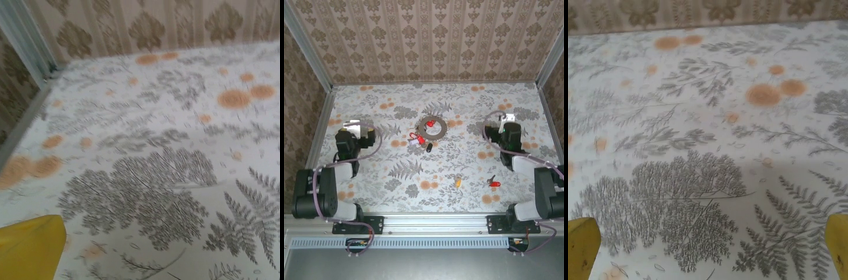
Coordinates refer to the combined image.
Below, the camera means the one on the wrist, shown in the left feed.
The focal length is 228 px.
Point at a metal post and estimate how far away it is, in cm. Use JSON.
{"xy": [19, 35], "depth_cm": 39.7}
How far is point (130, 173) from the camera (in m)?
0.237
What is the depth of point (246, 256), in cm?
17.2
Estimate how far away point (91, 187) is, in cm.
23.0
